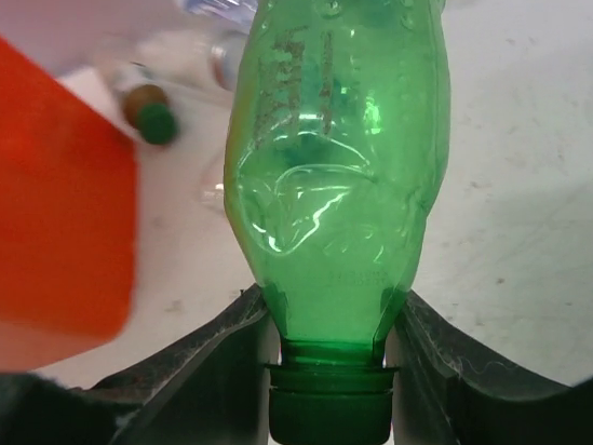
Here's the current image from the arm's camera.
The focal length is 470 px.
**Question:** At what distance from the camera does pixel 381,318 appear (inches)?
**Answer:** 4.2 in

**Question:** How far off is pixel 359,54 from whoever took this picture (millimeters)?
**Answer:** 108 mm

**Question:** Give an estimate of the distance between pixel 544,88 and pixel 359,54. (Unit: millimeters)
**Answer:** 289 mm

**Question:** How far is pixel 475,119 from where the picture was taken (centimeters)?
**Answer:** 35.2 cm

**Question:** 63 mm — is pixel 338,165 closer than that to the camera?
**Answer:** no

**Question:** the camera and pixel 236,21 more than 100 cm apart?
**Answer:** no

